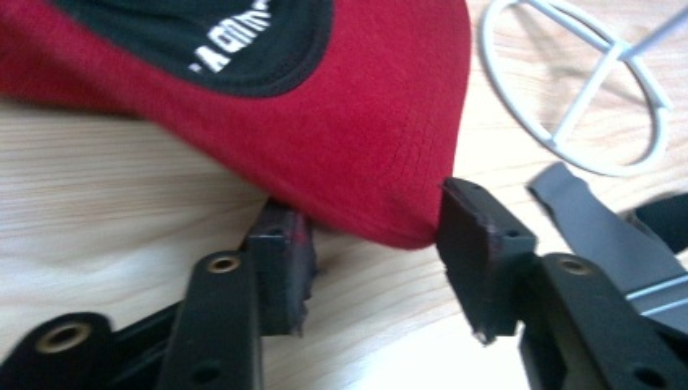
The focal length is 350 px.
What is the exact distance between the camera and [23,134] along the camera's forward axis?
4.59 inches

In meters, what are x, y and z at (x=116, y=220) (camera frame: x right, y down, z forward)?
(-0.075, 0.008, 0.115)

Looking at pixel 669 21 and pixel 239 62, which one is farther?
pixel 669 21

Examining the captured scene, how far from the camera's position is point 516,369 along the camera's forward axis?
5.32 inches

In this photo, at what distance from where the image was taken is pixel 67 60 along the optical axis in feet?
0.321

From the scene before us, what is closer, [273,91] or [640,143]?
[273,91]

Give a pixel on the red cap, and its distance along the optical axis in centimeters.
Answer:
(325,122), 13.5 centimeters

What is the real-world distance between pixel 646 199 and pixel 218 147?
228mm

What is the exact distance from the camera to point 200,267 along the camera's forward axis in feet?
0.227

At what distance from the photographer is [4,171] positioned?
0.363ft

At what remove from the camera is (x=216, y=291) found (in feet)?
0.205

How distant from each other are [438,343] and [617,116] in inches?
7.62

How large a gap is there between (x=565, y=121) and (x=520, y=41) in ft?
0.220

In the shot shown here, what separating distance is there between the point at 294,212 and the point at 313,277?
0.132ft

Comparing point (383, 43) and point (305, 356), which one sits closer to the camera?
point (305, 356)

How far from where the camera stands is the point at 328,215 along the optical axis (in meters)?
0.104

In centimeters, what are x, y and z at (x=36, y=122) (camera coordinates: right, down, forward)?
(-10.5, -2.5, 11.9)

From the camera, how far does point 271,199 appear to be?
10.0 cm
